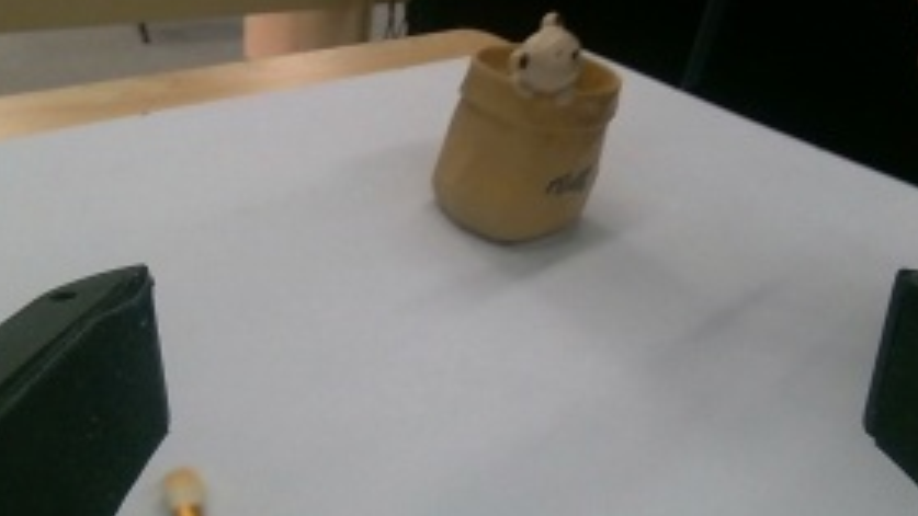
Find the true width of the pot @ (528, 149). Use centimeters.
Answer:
7.3 cm
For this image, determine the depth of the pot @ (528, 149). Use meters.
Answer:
0.319 m
